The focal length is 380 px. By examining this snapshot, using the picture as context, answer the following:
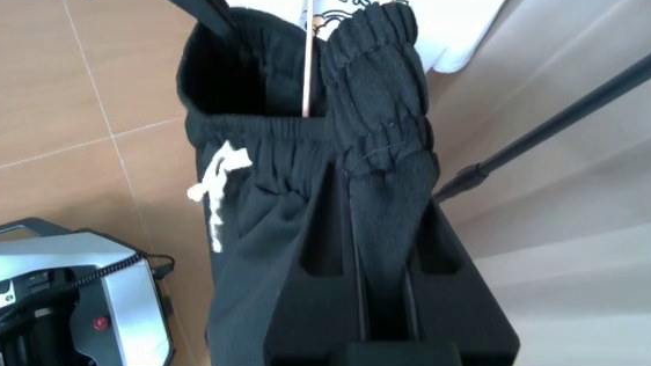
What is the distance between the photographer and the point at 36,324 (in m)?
0.856

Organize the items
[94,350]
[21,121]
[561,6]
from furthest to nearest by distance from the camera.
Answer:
[21,121] > [94,350] > [561,6]

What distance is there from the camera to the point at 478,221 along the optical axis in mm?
1103

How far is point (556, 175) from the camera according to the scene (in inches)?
31.23

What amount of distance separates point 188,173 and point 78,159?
0.342m

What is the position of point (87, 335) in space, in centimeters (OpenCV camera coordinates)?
(-55.1, 35.3, 87.9)

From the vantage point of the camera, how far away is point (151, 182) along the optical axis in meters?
1.270

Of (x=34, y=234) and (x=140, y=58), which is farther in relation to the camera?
(x=140, y=58)

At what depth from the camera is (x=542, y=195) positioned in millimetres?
851

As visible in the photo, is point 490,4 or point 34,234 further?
point 34,234

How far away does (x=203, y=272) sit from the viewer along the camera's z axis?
3.996 ft

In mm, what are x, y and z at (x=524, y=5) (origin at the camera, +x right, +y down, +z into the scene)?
(380, -340, 684)

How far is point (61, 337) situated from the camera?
2.853 feet

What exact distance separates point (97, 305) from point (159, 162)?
54.5cm

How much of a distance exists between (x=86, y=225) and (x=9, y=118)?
43.8cm

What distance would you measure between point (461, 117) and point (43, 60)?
141.0cm

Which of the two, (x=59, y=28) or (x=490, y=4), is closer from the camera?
(x=490, y=4)

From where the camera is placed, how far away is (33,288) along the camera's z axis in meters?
0.874

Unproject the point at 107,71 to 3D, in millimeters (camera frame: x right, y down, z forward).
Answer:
(-793, -407, 1360)

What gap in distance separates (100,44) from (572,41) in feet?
4.946

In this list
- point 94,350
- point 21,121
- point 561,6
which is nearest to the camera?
point 561,6

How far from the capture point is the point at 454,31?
0.815m

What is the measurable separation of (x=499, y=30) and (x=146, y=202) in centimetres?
114.1
